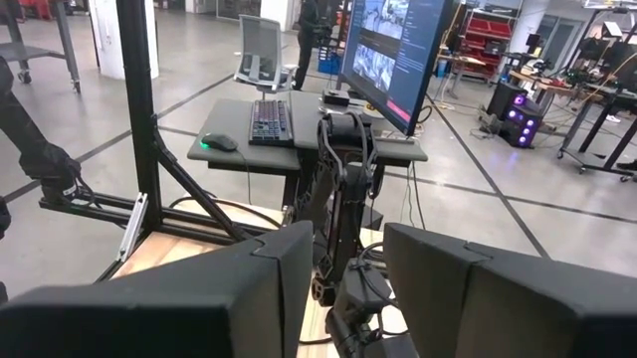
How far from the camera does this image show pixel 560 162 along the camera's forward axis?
13.469 ft

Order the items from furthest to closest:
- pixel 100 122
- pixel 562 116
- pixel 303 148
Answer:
pixel 562 116 → pixel 100 122 → pixel 303 148

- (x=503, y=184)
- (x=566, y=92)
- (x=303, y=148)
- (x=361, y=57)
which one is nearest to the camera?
(x=303, y=148)

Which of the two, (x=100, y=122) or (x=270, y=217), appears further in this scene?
(x=100, y=122)

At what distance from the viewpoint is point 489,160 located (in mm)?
3761

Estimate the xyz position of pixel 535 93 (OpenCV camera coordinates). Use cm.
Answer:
(307.2, -121.9, 453.6)

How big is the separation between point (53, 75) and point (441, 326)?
16.238ft

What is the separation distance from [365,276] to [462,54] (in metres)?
5.467

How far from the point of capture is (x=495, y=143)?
4.297m

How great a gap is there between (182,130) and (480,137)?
375.0 centimetres

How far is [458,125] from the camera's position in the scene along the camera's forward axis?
4.731 m

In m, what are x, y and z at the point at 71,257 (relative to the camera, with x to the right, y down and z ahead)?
(-1.267, 0.395, 1.628)

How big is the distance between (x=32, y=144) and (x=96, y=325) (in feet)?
2.856

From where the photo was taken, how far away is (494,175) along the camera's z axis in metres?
3.438

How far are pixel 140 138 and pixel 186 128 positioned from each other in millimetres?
2626

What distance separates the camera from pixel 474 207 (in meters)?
2.811

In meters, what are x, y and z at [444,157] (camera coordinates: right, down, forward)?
(1.414, -0.251, 3.644)

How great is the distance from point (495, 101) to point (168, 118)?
447.5 cm

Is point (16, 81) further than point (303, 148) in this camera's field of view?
Yes

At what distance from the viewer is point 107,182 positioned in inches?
87.19

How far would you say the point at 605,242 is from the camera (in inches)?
104.82

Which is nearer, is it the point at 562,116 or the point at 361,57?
the point at 361,57

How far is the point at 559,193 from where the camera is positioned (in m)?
3.311
